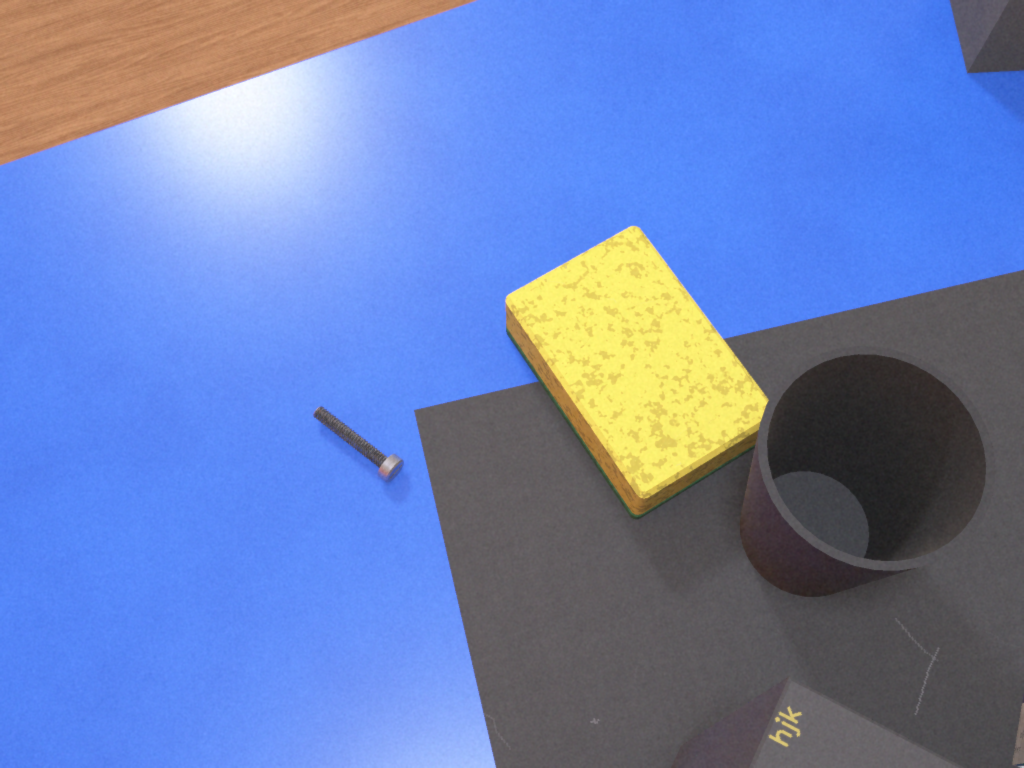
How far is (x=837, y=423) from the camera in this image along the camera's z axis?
1.434 feet

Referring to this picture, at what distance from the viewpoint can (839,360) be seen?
0.39m

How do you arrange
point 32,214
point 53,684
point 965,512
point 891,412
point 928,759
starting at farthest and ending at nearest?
point 32,214 > point 53,684 > point 891,412 > point 965,512 > point 928,759

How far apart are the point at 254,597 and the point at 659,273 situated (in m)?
0.21

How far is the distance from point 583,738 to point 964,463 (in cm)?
17.1

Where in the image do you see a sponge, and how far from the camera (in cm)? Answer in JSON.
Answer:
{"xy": [636, 370], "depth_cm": 46.0}

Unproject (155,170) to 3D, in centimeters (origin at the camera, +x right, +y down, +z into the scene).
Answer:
(-16.2, -9.7, 53.4)

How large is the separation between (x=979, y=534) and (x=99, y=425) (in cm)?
36.2

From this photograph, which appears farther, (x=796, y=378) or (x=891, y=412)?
(x=891, y=412)

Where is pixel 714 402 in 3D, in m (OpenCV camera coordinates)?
(0.078, 0.007, 0.455)

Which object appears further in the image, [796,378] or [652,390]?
[652,390]

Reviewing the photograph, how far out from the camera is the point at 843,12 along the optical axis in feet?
1.86

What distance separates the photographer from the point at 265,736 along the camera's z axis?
1.452 feet

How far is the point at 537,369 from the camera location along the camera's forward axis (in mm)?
484

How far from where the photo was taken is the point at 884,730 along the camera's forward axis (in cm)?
26.1

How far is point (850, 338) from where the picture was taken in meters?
0.50

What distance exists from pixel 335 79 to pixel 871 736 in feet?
1.32

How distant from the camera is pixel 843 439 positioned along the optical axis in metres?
0.45
